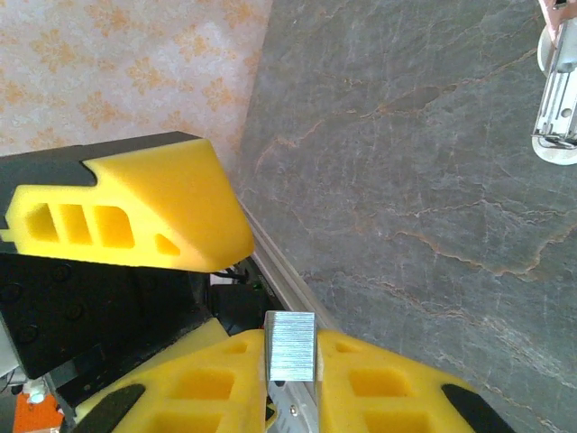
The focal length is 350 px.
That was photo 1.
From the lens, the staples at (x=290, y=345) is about 8.6 cm away.
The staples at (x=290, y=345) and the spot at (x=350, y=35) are 33.2 cm apart.
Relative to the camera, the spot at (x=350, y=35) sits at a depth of 34.0 cm.
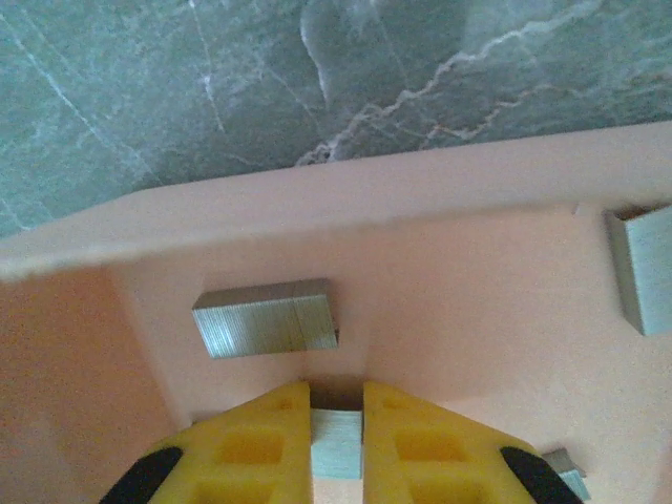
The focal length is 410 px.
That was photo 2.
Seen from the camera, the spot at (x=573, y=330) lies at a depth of 8.2 cm.
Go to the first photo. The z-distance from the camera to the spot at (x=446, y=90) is 23.5 cm.
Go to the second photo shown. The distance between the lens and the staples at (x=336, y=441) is 8.9 cm.
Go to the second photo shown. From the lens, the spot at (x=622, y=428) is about 9.4 cm away.
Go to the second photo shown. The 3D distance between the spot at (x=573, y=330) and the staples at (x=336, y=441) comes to 5.5 cm.
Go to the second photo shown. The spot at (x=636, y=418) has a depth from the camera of 9.2 cm.
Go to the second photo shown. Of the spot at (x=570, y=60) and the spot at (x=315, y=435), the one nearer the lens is the spot at (x=570, y=60).
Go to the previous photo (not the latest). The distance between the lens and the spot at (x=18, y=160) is 8.5 cm.
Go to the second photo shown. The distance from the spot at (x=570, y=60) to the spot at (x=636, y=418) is 8.0 cm.
